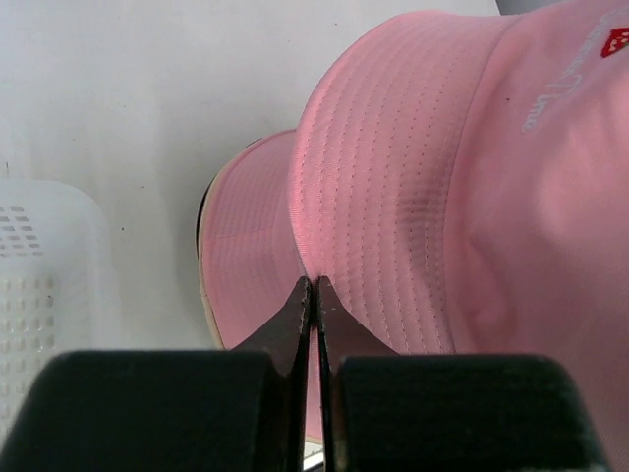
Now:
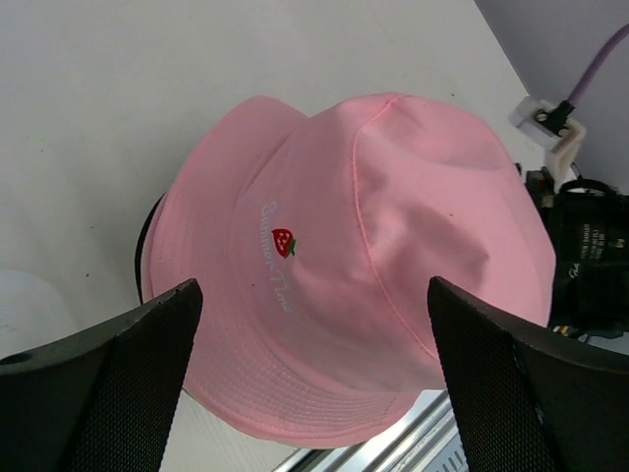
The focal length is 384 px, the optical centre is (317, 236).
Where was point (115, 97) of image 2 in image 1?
[204, 84]
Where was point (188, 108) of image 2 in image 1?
[263, 114]
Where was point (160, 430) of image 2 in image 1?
on the gripper
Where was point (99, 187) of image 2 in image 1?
[163, 154]
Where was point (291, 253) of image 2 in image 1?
moved
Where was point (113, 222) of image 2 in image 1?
[163, 189]
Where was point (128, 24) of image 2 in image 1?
[236, 30]
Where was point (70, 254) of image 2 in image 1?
[114, 204]
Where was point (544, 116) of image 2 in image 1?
moved
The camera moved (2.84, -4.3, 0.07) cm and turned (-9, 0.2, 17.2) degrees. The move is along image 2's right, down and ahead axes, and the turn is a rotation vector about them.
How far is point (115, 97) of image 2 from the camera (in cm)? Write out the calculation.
In image 1: (204, 84)
Lens distortion: small
Corrected for the turn = (204, 84) rotated by (9, -0.2, -17.2) degrees = (142, 55)
Disparity in y = 55 - 97 = -42 px
Pixels from centre = 55 - 236 = -181 px
Depth = (focal length * move down - pixels from centre * move ahead) / disparity = (384 * (-4.3) - (-181) * 0.07) / (-42) = (-1651.2 - (-12.67)) / (-42) = -1638.53 / (-42) = 39.0 cm
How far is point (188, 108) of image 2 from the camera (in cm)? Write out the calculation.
In image 1: (263, 114)
Lens distortion: small
Corrected for the turn = (263, 114) rotated by (9, -0.2, -17.2) degrees = (213, 68)
Disparity in y = 68 - 108 = -40 px
Pixels from centre = 68 - 236 = -168 px
Depth = (focal length * move down - pixels from centre * move ahead) / disparity = (384 * (-4.3) - (-168) * 0.07) / (-40) = (-1651.2 - (-11.76)) / (-40) = -1639.44 / (-40) = 41.0 cm
